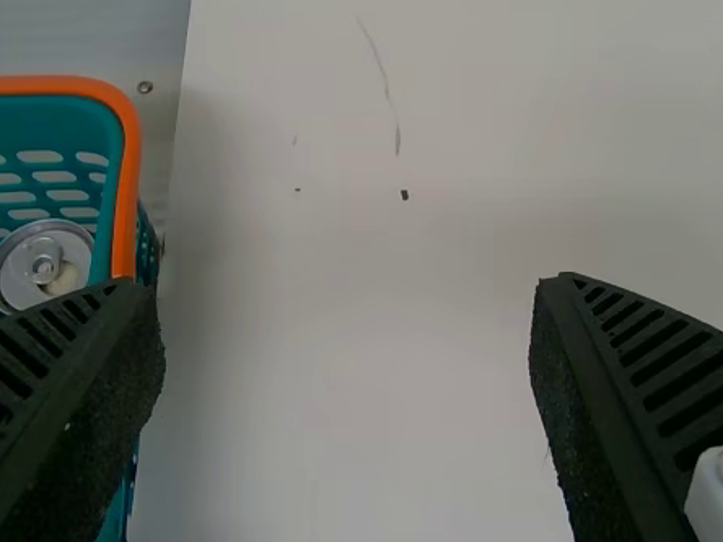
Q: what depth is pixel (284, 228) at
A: 0.339 meters
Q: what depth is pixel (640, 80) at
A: 0.369 meters
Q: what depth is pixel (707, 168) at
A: 0.344 meters
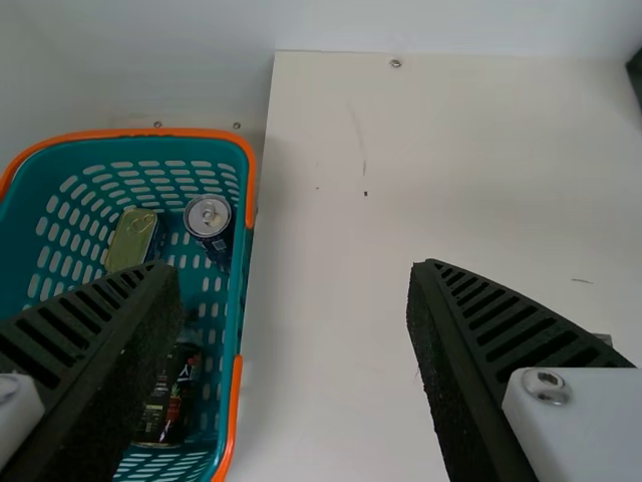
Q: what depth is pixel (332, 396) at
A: 0.388 meters
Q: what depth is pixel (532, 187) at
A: 0.468 meters
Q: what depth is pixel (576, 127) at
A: 0.498 meters
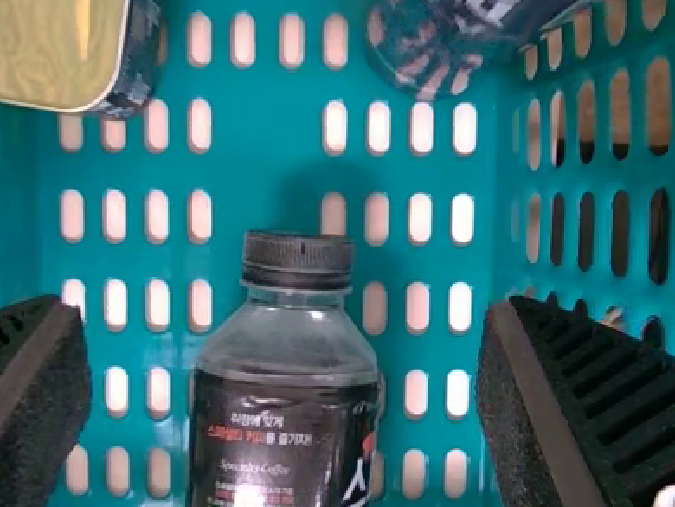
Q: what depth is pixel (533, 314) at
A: 0.115 meters
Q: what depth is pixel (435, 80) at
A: 0.243 meters
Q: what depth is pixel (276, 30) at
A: 0.276 meters
